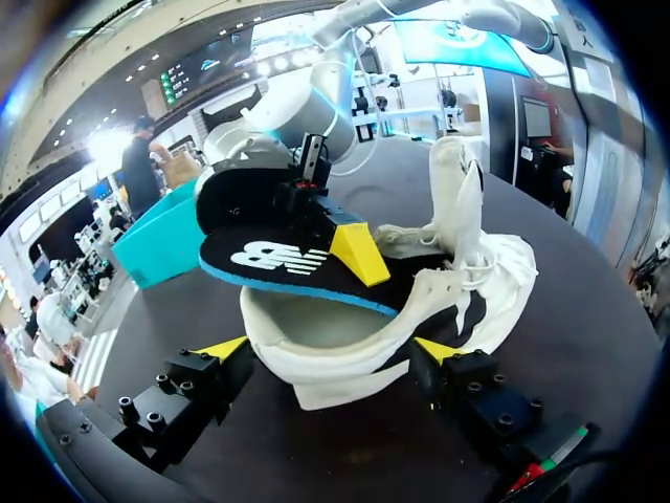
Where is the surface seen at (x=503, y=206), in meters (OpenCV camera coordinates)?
(0.320, -0.094, 0.319)

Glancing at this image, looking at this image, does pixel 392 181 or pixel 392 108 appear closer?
pixel 392 181

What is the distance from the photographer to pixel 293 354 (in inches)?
4.82

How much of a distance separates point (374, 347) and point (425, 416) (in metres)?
0.095

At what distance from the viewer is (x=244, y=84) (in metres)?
4.162

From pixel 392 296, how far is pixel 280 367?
0.084 metres

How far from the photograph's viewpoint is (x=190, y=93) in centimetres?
385.4

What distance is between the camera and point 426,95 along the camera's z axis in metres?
2.967

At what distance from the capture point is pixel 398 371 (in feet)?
0.515

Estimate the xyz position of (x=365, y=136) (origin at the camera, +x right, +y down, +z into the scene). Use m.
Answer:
(0.510, -1.845, 3.028)

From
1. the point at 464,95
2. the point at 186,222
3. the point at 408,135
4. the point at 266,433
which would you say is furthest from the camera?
the point at 408,135

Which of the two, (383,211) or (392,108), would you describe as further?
(392,108)

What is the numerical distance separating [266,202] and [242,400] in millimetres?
196

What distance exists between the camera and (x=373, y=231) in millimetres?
353

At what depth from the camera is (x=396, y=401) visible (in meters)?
0.153

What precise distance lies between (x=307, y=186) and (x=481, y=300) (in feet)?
0.535

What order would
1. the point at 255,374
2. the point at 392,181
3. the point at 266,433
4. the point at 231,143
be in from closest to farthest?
the point at 266,433
the point at 255,374
the point at 231,143
the point at 392,181

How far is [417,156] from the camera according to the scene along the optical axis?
62.1 cm

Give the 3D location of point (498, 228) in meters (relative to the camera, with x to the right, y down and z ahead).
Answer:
(0.265, -0.045, 0.279)

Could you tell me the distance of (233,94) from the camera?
4279 millimetres

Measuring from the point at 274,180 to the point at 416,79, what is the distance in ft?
14.923

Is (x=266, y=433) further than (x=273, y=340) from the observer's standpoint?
Yes

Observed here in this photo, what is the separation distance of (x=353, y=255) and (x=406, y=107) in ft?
16.633
